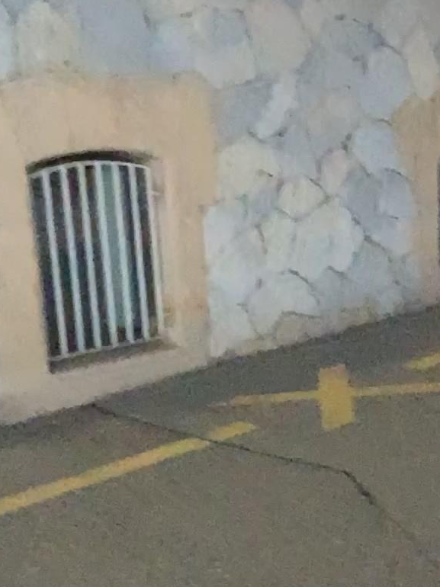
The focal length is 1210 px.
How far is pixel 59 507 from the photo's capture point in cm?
469

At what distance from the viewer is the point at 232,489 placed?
15.4 feet

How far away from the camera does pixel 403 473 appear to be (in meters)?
4.72

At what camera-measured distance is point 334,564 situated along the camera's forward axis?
390cm
